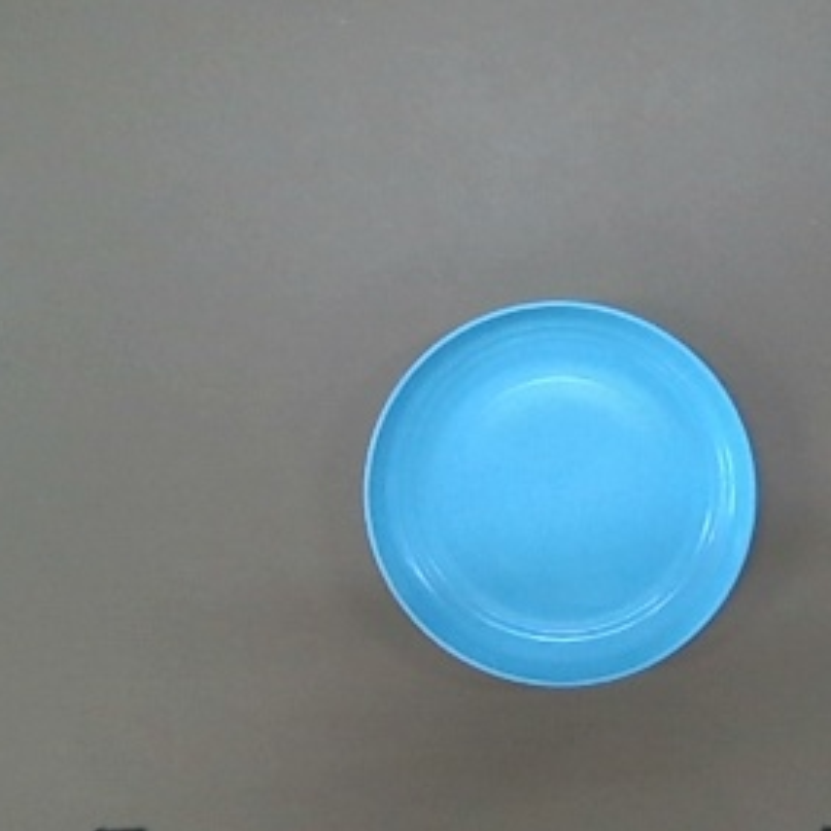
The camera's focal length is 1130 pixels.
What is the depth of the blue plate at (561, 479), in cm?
57.4
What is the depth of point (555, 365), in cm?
58.3
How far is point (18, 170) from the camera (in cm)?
58.4
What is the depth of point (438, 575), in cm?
59.0
